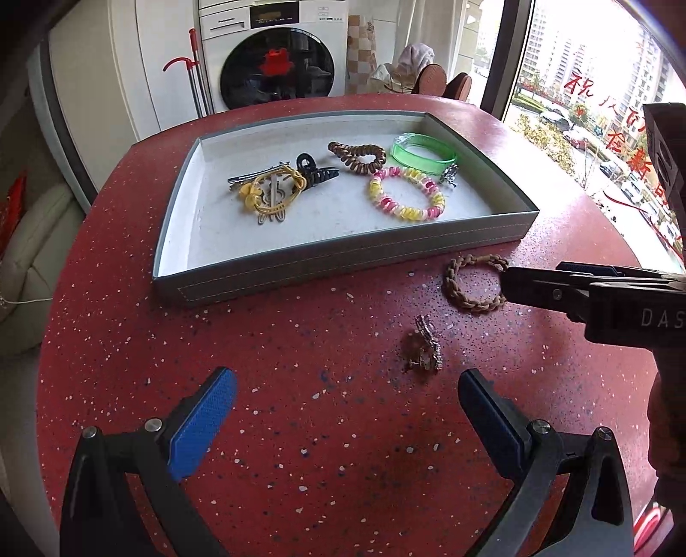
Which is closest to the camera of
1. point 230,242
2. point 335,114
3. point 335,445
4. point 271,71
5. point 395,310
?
point 335,445

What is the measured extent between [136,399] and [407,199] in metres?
0.254

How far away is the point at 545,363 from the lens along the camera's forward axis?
0.140 meters

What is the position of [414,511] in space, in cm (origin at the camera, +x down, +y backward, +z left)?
(11.0, -9.6, -3.5)

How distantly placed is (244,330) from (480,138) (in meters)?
0.430

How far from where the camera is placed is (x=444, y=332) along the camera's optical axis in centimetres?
15.2

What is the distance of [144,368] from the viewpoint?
0.129 m

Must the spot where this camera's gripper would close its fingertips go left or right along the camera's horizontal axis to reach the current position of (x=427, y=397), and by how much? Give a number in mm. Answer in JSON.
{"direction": "right", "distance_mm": 44}

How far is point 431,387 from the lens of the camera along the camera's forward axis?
13.4 cm

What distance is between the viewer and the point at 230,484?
0.100 metres

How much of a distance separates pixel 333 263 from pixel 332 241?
2.0cm

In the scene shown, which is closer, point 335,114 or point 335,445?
point 335,445

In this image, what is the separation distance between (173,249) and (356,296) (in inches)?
5.14

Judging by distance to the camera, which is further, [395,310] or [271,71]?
[271,71]

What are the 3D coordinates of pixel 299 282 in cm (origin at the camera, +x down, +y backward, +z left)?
(-0.7, -16.3, 2.9)

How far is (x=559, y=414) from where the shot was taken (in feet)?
0.393

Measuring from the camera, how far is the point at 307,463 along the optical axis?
0.110 meters

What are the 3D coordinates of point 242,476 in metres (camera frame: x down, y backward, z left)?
(0.093, -0.103, 0.052)

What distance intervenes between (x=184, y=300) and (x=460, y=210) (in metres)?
0.227

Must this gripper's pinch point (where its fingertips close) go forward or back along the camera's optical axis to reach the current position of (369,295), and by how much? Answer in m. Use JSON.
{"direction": "forward", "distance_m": 0.034}

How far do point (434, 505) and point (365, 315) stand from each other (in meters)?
0.117

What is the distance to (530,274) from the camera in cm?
10.7

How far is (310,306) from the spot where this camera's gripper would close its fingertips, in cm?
4.4

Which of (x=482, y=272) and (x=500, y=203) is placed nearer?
(x=482, y=272)

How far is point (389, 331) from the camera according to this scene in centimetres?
15.2

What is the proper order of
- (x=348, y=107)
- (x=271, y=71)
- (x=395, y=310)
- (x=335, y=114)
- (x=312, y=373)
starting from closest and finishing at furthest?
(x=312, y=373) < (x=395, y=310) < (x=335, y=114) < (x=348, y=107) < (x=271, y=71)

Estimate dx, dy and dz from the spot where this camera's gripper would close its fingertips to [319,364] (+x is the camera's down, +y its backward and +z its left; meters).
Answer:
(0.004, -0.009, 0.014)
